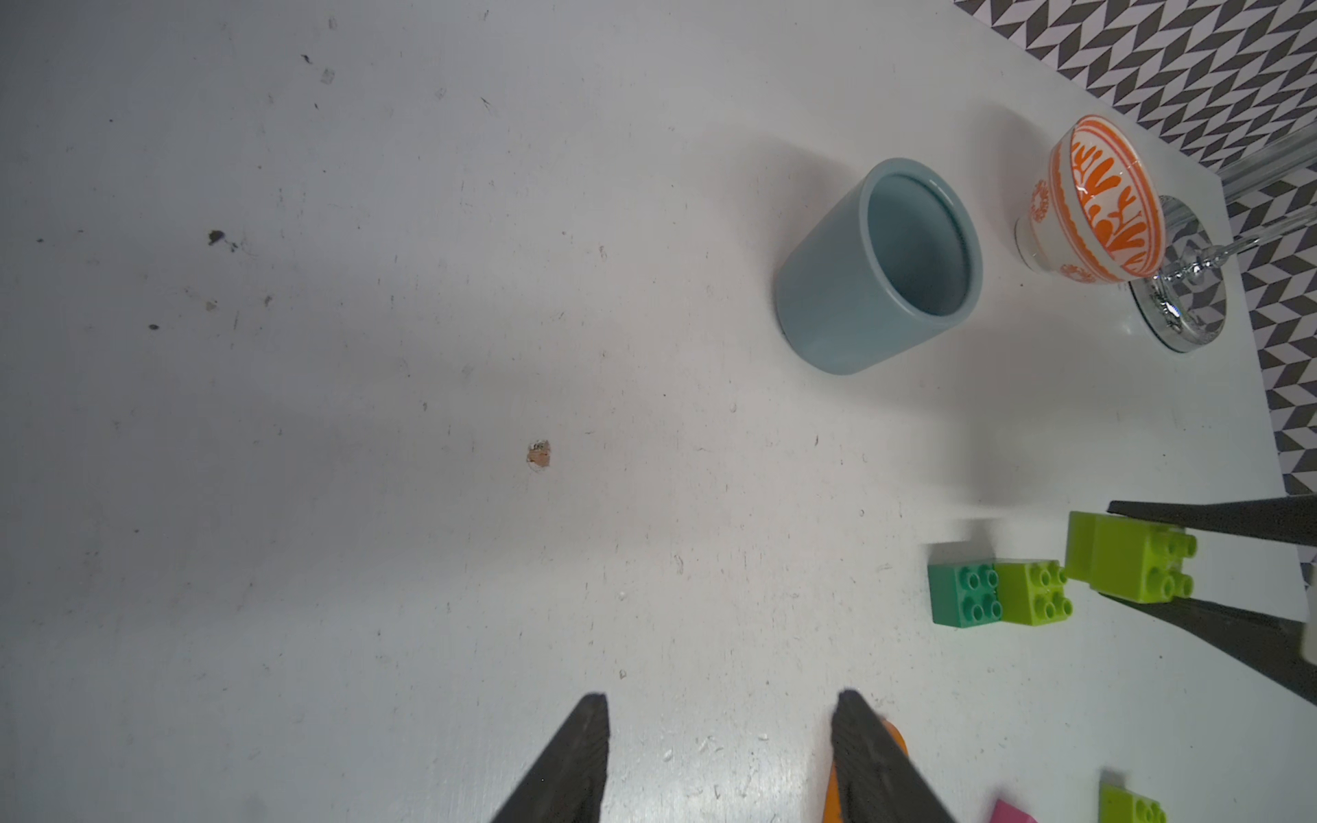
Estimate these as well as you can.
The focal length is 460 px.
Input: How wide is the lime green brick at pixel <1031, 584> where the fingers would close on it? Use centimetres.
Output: Maybe 3.7 cm.
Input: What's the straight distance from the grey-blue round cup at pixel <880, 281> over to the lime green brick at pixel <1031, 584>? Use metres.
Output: Around 0.187 m.
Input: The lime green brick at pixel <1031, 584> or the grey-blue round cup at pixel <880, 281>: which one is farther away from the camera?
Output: That would be the lime green brick.
